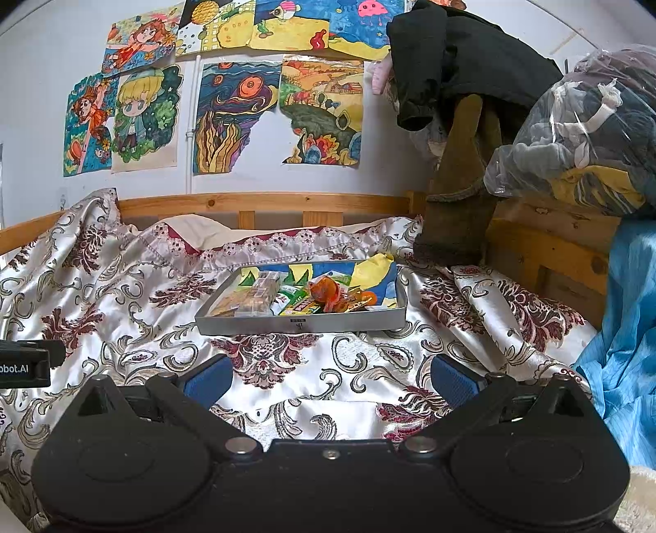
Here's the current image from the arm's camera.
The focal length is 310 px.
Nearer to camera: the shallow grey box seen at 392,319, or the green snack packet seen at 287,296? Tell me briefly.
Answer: The shallow grey box is closer to the camera.
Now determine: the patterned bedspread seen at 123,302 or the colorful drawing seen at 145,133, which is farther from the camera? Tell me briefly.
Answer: My answer is the colorful drawing.
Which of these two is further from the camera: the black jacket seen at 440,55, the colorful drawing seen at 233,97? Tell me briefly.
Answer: The colorful drawing is farther.
